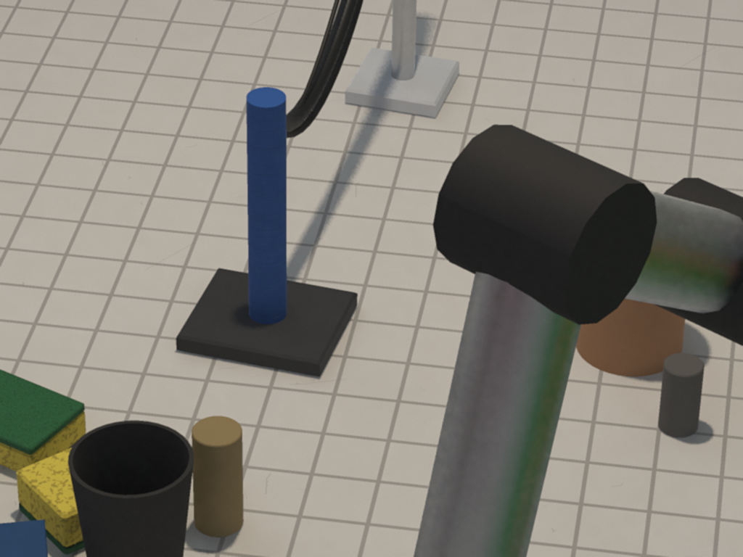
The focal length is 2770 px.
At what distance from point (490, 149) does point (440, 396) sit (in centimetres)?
57.0

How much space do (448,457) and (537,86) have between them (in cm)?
91.7

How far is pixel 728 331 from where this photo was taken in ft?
5.488

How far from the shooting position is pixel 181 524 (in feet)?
5.906

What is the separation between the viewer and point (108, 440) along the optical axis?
5.974ft

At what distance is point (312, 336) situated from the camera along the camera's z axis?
2.073 m

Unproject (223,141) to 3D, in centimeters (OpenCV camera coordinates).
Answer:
(-12.5, -11.6, 232.9)

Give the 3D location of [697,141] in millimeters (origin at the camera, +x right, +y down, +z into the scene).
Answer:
(275, -116, 2340)

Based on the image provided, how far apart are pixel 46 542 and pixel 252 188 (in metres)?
0.334

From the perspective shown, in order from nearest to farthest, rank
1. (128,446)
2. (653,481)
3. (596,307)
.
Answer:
(596,307), (128,446), (653,481)

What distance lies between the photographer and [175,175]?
7.489ft

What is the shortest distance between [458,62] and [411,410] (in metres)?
0.487

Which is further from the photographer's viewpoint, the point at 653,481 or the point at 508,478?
the point at 653,481

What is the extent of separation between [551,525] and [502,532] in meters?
0.379

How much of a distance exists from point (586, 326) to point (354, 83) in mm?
417

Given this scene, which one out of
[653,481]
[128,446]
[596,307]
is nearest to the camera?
[596,307]

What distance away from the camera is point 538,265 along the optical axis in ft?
4.795

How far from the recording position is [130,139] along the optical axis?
7.639 ft

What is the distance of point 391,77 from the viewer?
7.840 feet

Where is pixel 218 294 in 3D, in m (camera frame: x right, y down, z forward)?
(-0.117, 0.012, 2.116)

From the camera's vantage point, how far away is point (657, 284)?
5.162ft

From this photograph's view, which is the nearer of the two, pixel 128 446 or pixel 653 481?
pixel 128 446

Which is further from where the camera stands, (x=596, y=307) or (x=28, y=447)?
(x=28, y=447)
